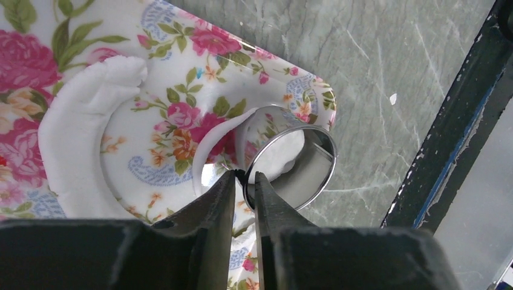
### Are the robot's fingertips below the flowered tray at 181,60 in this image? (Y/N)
Y

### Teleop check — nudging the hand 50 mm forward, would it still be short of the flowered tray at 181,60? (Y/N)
N

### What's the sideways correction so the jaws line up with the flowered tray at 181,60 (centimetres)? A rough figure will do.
Left by 3 cm

